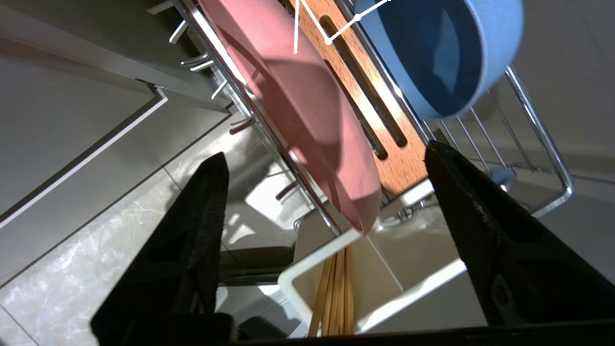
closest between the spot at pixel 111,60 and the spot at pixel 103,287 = The spot at pixel 111,60.
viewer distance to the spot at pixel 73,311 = 87.3cm.
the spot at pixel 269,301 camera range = 61.3cm.
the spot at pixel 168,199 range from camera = 84.6cm.
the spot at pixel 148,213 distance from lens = 84.2cm.
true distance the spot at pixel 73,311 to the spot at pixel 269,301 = 65.5cm.
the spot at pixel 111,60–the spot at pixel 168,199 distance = 62.5cm.
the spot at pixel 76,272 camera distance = 85.8cm.
